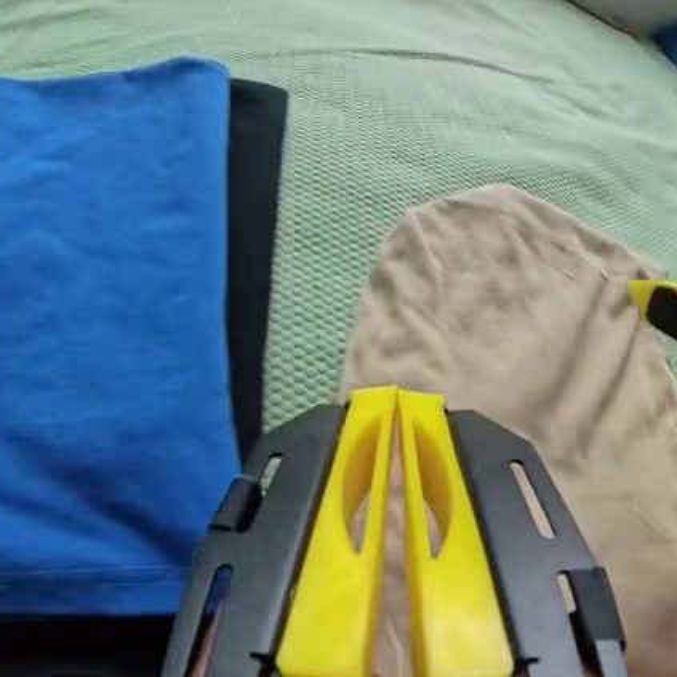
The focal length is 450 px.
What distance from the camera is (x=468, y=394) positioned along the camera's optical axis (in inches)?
10.72

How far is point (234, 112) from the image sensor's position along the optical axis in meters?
0.32

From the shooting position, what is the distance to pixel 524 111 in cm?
49.6

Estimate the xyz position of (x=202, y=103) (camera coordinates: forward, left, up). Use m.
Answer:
(0.265, 0.088, 0.150)

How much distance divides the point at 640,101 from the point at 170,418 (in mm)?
986

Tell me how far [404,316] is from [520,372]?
8.9 cm

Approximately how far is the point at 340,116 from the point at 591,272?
0.27 m

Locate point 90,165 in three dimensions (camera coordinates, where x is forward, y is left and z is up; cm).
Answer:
(23.3, 14.2, 10.2)

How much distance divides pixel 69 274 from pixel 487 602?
21.5 centimetres

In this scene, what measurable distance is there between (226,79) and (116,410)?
24.2 cm

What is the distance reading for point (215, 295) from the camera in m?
0.20

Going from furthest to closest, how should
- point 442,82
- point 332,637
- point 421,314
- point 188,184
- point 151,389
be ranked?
point 442,82
point 421,314
point 188,184
point 151,389
point 332,637

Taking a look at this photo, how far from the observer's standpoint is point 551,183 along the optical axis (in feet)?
1.37

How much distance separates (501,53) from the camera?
614 mm

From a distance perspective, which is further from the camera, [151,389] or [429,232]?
[429,232]

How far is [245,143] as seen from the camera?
0.999ft

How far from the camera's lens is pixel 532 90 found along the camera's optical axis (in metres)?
0.55

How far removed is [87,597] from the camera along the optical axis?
0.14 meters

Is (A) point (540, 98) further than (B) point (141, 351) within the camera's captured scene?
Yes

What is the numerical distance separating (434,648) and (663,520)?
0.30 m

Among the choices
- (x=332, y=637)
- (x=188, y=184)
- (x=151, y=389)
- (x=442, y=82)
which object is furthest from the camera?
(x=442, y=82)

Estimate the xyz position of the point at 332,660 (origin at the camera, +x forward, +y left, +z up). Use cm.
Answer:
(5.6, 0.2, -4.8)
